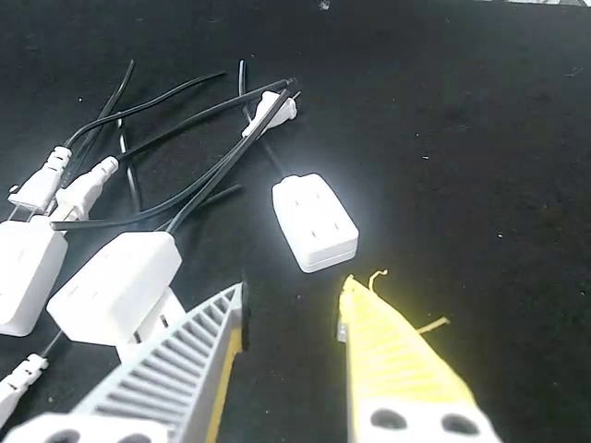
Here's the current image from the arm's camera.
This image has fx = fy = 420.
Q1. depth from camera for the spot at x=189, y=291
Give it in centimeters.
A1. 20.6 centimeters from the camera.

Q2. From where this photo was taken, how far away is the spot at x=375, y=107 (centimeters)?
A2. Approximately 29.3 centimeters.

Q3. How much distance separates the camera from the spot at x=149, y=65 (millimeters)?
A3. Roughly 317 millimeters.

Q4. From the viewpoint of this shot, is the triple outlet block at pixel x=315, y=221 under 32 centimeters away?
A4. Yes.

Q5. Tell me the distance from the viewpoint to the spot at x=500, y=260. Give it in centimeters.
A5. Approximately 22.0 centimeters.

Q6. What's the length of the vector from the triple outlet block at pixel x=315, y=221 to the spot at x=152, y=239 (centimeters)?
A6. Around 7.6 centimeters, point to point.

